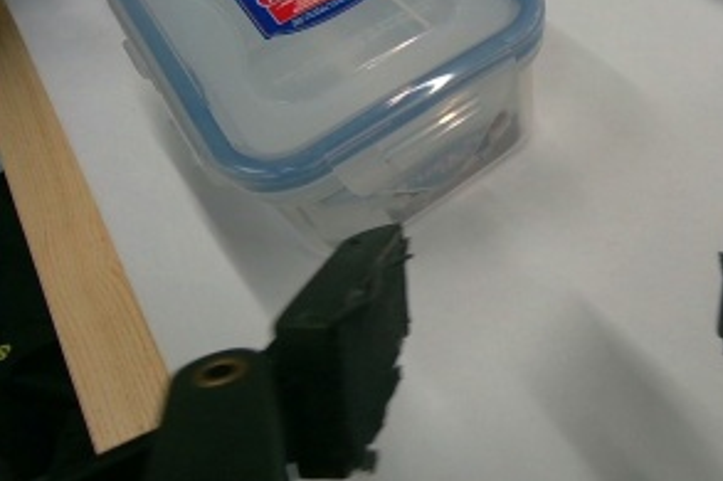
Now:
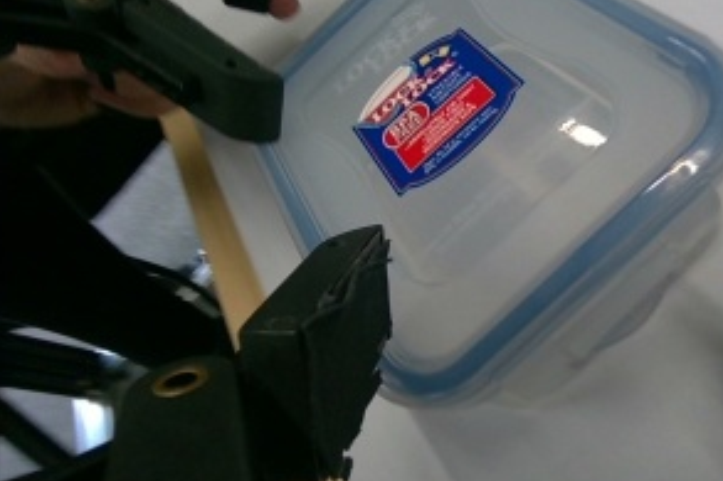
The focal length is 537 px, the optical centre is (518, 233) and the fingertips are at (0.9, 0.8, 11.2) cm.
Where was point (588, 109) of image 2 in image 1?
[432, 2]
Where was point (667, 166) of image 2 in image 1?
[483, 43]
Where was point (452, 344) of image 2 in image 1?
[292, 144]
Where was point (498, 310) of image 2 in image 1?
[338, 122]
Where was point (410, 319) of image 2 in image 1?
[255, 123]
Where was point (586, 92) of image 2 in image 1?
out of view
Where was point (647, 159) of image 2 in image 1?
[470, 37]
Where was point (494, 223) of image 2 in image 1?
[346, 65]
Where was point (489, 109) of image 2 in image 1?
out of view
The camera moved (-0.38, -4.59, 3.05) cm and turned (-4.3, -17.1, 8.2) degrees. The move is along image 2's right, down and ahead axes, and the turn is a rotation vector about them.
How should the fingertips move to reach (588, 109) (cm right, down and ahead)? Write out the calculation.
Match in image 1: (432, 2)
Lens distortion: small
Corrected for the turn = (432, 2) rotated by (4.3, 17.1, -8.2) degrees = (557, -41)
Parallax in y = -41 - 109 = -150 px
Pixels from centre = -41 - 233 = -274 px
Depth = (focal length × move down - pixels from centre × move ahead) / parallax = (537 × (-4.59) - (-274) × 3.05) / (-150) = (-2464.83 - (-835.7)) / (-150) = -1629.13 / (-150) = 10.9 cm
Right of the camera = (x - centre x) × depth / focal length = (588 - 518) × 10.9 / 537 = 1.4 cm
Down from the camera = (y - centre y) × depth / focal length = (109 - 233) × 10.9 / 537 = -2.5 cm
Offset = (right, down, depth) - fingertips = (1.4, -2.5, 10.9) - (0.9, 0.8, 11.2) = (0.5, -3.3, -0.3) cm
Between the fingers? no
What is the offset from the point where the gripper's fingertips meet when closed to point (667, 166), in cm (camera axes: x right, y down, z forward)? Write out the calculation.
Match in image 1: (483, 43)
Lens distortion: small
Corrected for the turn = (483, 43) rotated by (4.3, 17.1, -8.2) degrees = (615, -12)
Parallax in y = -12 - 166 = -178 px
Pixels from centre = -12 - 233 = -245 px
Depth = (focal length × move down - pixels from centre × move ahead) / parallax = (537 × (-4.59) - (-245) × 3.05) / (-178) = (-2464.83 - (-747.25)) / (-178) = -1717.58 / (-178) = 9.6 cm
Right of the camera = (x - centre x) × depth / focal length = (667 - 518) × 9.6 / 537 = 2.7 cm
Down from the camera = (y - centre y) × depth / focal length = (166 - 233) × 9.6 / 537 = -1.2 cm
Offset = (right, down, depth) - fingertips = (2.7, -1.2, 9.6) - (0.9, 0.8, 11.2) = (1.8, -2.0, -1.6) cm
Between the fingers? no
